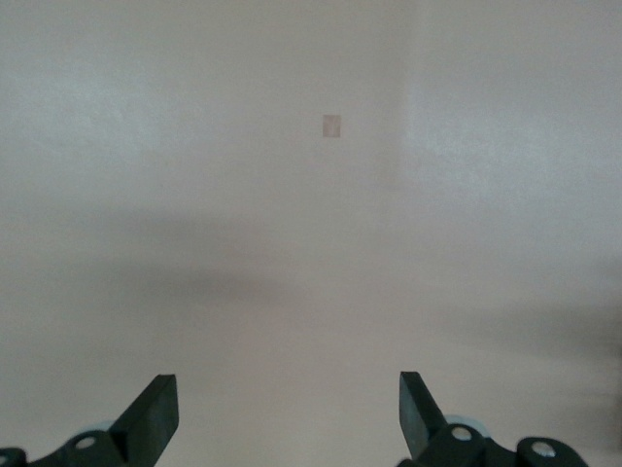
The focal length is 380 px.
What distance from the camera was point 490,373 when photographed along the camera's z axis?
0.553 meters

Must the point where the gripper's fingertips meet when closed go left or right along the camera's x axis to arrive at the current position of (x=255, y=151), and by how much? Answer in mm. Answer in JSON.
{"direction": "left", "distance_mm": 71}

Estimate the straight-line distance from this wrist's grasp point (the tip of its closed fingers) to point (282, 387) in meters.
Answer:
0.439

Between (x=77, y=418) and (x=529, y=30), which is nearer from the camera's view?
(x=529, y=30)

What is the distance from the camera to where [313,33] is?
0.491m

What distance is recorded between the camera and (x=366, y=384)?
56.3cm

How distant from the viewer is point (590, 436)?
22.12 inches

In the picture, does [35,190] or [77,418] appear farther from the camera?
[77,418]

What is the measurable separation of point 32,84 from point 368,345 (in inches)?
23.57

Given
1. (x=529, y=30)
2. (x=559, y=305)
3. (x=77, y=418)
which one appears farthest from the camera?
(x=77, y=418)

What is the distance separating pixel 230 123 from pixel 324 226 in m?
0.190

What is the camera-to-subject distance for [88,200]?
0.537 m

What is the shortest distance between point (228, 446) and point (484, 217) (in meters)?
0.517

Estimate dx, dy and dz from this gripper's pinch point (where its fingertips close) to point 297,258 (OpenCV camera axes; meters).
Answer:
(-0.013, -0.033, 0.374)

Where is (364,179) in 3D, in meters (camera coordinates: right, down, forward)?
(0.070, -0.080, 0.518)

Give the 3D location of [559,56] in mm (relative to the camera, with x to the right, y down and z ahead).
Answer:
(318, -234, 484)

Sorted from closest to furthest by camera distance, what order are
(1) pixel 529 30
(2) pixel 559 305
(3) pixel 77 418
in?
(1) pixel 529 30 < (2) pixel 559 305 < (3) pixel 77 418

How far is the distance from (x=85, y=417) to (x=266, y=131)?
52.6cm

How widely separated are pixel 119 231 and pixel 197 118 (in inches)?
7.83

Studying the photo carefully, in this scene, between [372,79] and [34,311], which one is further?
[34,311]

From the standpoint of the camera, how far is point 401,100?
0.500 meters

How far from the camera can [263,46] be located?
1.628 feet

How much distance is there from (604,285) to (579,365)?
0.122 metres

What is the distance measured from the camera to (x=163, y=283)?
55.1cm

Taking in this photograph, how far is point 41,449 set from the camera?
59.9 centimetres

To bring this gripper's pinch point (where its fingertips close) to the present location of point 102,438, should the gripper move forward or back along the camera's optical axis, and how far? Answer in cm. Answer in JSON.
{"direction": "back", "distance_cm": 5.9}

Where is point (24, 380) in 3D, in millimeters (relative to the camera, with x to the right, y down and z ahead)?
(-451, 223, 583)
